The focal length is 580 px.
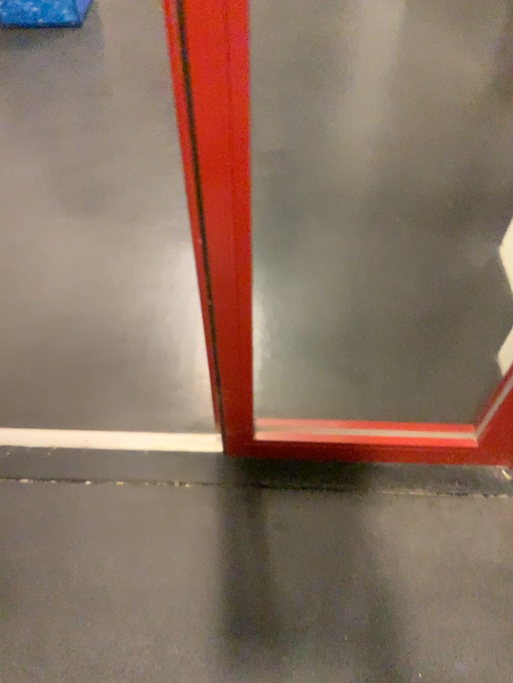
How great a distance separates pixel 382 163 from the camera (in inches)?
79.4

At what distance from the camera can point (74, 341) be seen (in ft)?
4.99

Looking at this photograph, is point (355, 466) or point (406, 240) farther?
point (406, 240)

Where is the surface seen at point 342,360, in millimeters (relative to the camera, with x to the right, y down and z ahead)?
(224, 67, 1490)

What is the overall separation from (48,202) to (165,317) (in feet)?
2.12

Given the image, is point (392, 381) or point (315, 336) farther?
point (315, 336)

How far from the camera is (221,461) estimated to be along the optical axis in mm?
1319

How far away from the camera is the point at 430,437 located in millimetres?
1237

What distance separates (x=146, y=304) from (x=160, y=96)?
1071 millimetres

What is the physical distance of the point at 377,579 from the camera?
45.6 inches

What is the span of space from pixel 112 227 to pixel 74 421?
0.69 meters

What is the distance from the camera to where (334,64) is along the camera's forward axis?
2.43m

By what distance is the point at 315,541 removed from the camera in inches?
47.5

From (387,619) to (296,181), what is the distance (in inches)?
53.4

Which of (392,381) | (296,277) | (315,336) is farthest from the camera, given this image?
(296,277)

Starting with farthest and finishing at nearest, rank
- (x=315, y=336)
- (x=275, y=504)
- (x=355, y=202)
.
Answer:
(x=355, y=202), (x=315, y=336), (x=275, y=504)

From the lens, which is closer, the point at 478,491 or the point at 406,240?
the point at 478,491

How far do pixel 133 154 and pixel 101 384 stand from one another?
960mm

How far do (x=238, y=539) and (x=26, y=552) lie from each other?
44 centimetres

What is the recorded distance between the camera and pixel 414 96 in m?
2.28

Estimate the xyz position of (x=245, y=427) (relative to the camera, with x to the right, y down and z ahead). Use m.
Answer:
(-0.02, 0.19, 1.17)

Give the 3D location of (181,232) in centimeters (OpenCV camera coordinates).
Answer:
(-23, -32, 178)

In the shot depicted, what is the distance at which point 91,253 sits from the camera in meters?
1.72
